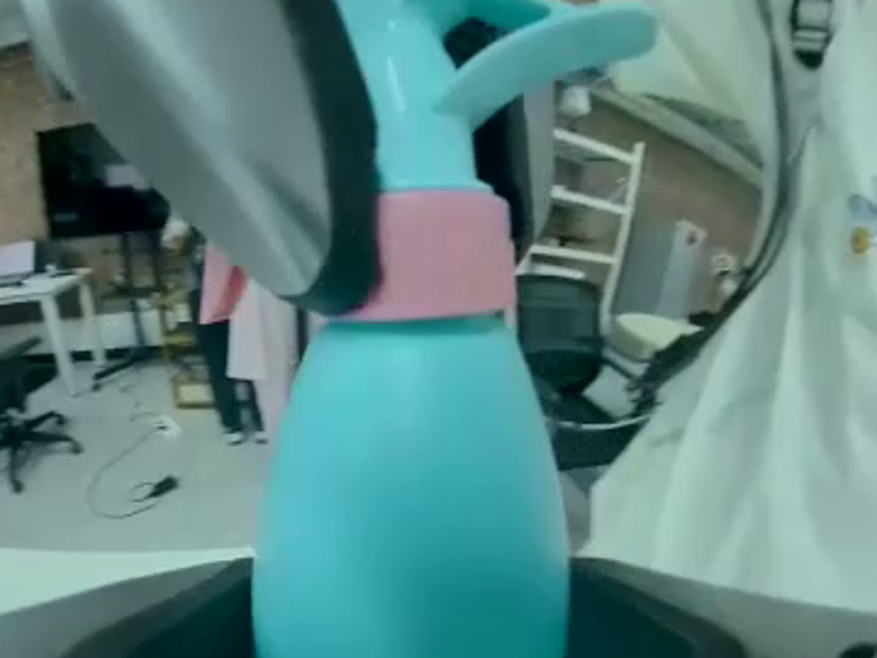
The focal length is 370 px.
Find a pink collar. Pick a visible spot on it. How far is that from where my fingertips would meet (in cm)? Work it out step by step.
Where the fingertips would meet: pixel (429, 550), depth ≈ 11.0 cm
Pink collar: pixel (420, 259), depth ≈ 4.6 cm
Forward = object depth - fingertip depth = 4.6 - 11.0 = -6.4 cm
Right of the fingertips ≈ -0.6 cm
Down from the fingertips ≈ -6.9 cm
Straight-line distance = √(forward² + right² + down²) = √((-6.4)² + (-0.6)² + (-6.9)²) = 9.4 cm
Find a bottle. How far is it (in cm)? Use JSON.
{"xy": [412, 590], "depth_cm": 4.8}
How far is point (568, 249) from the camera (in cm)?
267.2
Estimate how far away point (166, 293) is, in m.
2.120
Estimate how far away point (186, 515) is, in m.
1.409
